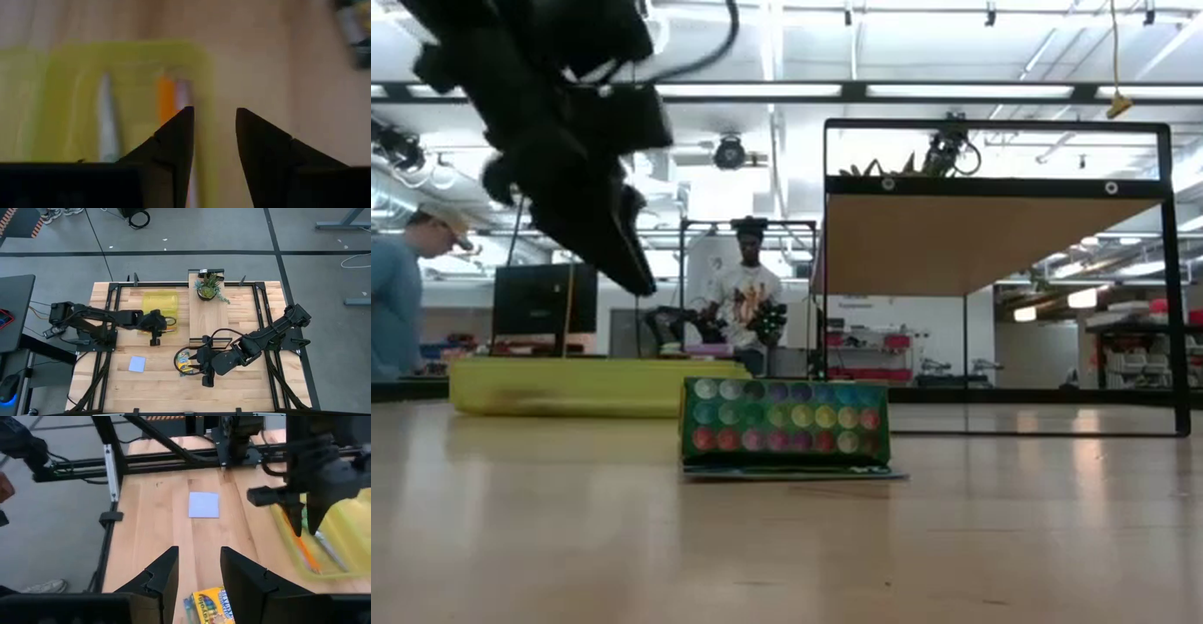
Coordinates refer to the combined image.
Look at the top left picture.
### What distance is the yellow tray at x=130, y=99 from the robot's fingertips?
10.7 cm

### sideways move needed to align with the orange pencil at x=165, y=98?
3.6 cm to the left

### Estimate how much forward motion is left before the fingertips come level with the orange pencil at x=165, y=98.
7.4 cm

